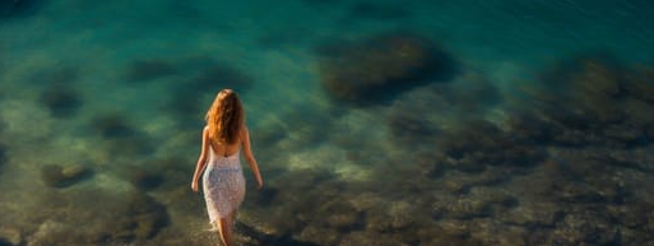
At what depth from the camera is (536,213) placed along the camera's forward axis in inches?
448

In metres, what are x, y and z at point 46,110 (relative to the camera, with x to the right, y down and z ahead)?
(-4.93, -0.22, 12.90)

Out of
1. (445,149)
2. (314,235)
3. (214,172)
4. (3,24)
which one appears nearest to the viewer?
(214,172)

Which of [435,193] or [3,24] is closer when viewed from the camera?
[435,193]

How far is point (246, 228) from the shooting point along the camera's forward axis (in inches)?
407

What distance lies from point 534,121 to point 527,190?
7.26 ft

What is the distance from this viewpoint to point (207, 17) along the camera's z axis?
52.8 ft

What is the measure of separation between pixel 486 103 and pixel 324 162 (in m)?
3.54

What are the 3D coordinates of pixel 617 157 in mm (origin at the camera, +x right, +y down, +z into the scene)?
(4598, 549, 12948)

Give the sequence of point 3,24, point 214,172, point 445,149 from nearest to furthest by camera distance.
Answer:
1. point 214,172
2. point 445,149
3. point 3,24

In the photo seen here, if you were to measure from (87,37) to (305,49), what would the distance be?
446 centimetres

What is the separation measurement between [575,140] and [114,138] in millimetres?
7671

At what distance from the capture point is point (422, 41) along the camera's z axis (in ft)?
51.9

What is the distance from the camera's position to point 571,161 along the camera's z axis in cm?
1271

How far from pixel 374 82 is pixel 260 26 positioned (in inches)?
120

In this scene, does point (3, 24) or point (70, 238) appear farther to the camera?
point (3, 24)

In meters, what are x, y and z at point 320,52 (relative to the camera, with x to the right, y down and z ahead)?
(-0.14, -1.39, 15.23)

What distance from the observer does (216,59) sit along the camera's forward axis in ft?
48.7

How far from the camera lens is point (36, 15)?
15.5m

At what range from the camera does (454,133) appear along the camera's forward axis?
43.3ft

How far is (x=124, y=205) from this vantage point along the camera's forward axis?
35.4 feet

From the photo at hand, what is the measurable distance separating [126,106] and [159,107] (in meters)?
0.60
